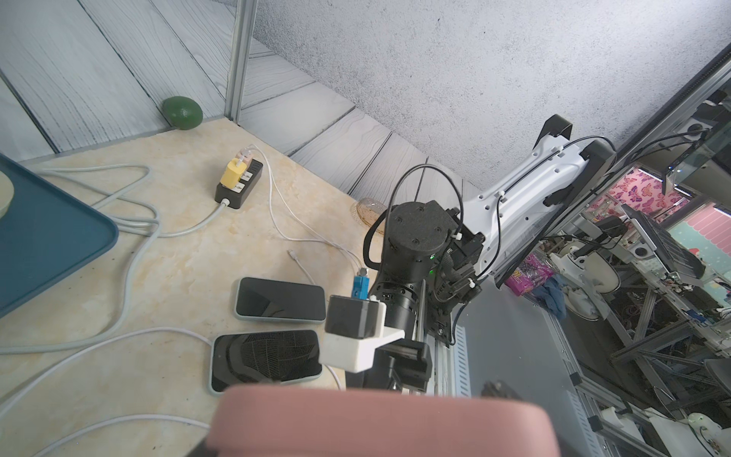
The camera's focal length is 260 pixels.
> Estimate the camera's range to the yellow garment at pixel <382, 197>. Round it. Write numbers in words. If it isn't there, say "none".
none
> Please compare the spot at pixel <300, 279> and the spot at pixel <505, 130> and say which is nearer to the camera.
the spot at pixel <300, 279>
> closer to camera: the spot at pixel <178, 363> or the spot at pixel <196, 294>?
the spot at pixel <178, 363>
